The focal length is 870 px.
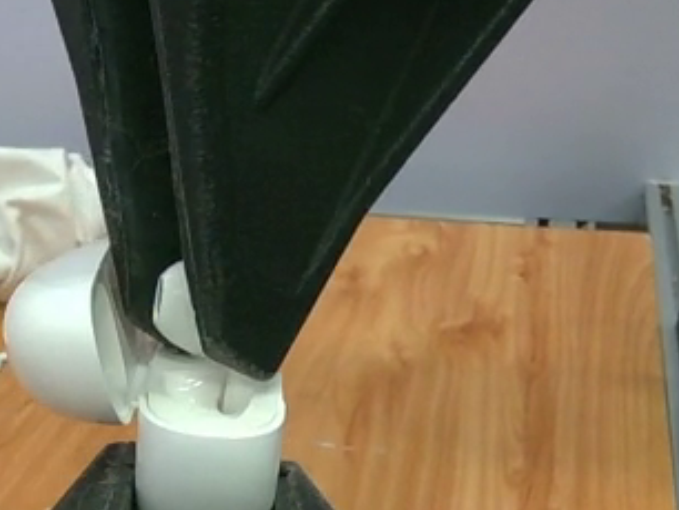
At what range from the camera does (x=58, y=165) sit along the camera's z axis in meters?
0.62

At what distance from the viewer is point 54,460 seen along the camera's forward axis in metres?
0.46

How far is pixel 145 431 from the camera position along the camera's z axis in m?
0.11

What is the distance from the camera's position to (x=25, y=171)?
2.003 ft

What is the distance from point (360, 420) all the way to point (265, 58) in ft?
1.33

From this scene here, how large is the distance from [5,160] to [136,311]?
1.752 ft

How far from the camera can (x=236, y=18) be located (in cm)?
10.7

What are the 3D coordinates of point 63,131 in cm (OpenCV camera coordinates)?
(-28.0, -12.6, 87.0)

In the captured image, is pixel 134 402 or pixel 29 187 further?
pixel 29 187

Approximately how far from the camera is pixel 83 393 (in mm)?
112

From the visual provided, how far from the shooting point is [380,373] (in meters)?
0.54

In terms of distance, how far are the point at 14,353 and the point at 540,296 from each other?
0.53 metres

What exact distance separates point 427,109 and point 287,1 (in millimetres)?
28

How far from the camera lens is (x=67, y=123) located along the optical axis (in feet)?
2.84

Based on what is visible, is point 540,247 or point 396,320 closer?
point 396,320

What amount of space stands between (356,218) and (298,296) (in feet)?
0.05

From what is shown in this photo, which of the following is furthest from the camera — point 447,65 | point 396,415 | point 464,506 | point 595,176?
point 595,176

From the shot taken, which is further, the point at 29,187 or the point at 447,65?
the point at 29,187

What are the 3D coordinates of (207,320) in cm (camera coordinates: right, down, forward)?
(-1.7, 0.9, 11.3)

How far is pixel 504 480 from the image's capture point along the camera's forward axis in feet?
1.48

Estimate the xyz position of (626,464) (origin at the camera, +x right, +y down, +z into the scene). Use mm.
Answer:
(147, 109, 462)

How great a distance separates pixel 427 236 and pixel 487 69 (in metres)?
0.16

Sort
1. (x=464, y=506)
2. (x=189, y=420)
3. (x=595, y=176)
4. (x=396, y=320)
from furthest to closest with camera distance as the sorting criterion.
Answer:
(x=595, y=176), (x=396, y=320), (x=464, y=506), (x=189, y=420)
